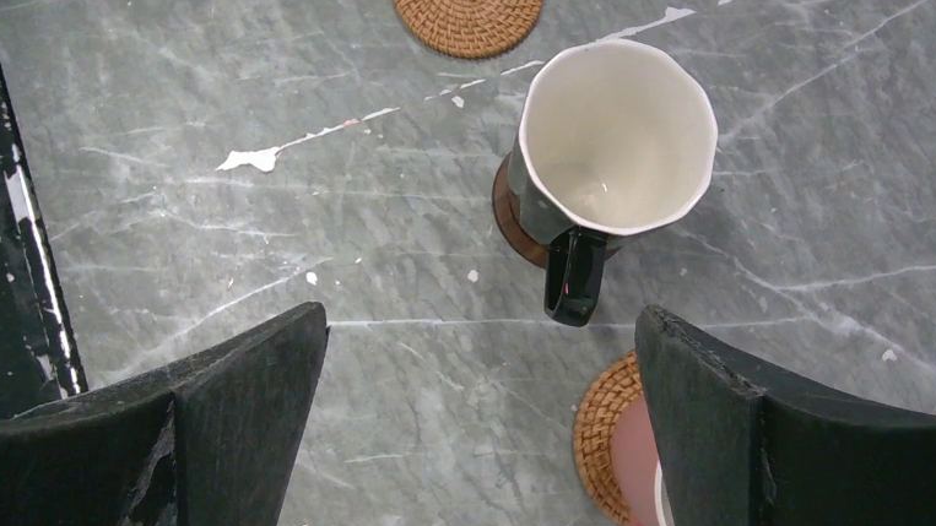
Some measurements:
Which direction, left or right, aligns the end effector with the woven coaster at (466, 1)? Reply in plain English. Relative to my fingers, the woven coaster at (466, 1) is on my left.
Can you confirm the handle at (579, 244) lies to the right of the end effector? Yes
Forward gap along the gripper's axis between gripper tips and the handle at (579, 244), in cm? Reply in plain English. In the pointing direction, the distance still to close between the jaws and the handle at (579, 244) is 6.2 cm.
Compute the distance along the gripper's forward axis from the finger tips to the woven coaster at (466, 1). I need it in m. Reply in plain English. Along the gripper's pointing direction, the woven coaster at (466, 1) lies ahead of the fingertips by 0.267 m.
